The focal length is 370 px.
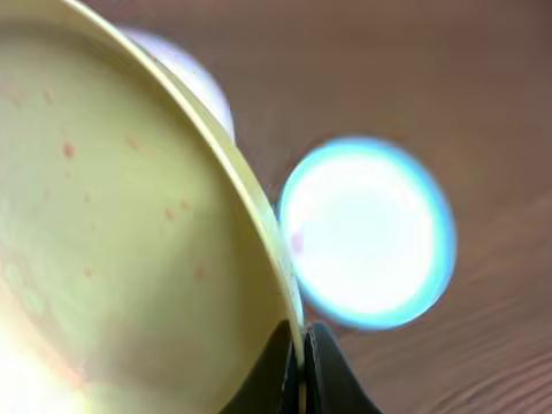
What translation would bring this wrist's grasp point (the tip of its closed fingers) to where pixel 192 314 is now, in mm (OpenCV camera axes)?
(-33, 1, 29)

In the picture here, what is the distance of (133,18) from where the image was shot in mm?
394

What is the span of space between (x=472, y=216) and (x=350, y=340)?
21.4 cm

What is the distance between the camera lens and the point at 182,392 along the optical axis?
130mm

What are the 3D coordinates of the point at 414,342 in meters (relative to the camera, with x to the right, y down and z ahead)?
(0.134, 0.130, 0.351)

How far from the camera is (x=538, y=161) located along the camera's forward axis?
19.03 inches

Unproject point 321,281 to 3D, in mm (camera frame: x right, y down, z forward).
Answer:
(43, 69, 345)

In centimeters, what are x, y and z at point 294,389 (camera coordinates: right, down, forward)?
(0.4, 3.5, 7.2)

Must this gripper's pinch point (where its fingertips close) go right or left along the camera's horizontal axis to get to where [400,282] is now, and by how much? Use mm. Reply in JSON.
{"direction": "right", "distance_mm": 118}

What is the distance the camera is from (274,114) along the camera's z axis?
1.310 ft

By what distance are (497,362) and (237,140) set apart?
0.348 meters

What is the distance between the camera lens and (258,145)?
381 mm

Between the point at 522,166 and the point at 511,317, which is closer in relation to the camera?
the point at 511,317

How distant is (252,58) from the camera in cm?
41.7

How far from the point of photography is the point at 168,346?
0.129 meters

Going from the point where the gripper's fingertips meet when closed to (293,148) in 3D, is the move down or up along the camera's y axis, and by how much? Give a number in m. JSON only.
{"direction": "up", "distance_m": 0.095}

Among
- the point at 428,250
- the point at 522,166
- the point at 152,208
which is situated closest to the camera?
the point at 152,208

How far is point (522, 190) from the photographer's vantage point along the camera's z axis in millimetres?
457

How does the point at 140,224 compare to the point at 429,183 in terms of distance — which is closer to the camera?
the point at 140,224

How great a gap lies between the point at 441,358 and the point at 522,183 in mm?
262

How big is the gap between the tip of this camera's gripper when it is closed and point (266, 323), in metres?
0.021

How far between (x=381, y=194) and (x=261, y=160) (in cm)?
13.3

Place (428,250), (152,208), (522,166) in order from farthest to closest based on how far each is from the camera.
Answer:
(522,166) → (428,250) → (152,208)

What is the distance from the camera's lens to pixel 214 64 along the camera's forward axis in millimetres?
401

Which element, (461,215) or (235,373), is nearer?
(235,373)

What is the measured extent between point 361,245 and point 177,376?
268mm

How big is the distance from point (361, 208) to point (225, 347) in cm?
28.4
